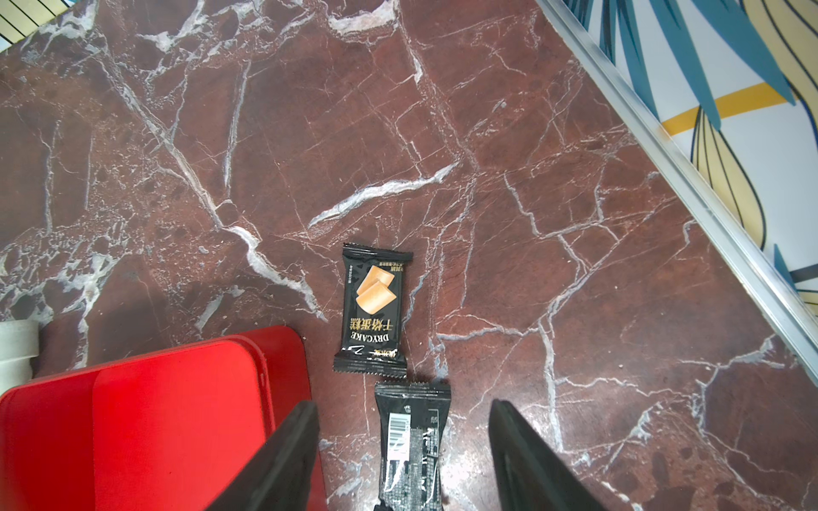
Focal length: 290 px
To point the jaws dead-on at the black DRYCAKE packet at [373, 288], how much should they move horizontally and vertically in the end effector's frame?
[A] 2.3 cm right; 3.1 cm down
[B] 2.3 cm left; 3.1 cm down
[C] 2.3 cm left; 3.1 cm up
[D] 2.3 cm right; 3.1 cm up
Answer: B
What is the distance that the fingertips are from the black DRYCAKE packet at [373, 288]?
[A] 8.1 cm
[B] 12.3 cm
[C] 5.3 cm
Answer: B
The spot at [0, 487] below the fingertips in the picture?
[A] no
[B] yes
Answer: B
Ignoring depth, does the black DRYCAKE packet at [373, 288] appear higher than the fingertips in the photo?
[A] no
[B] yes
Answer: B
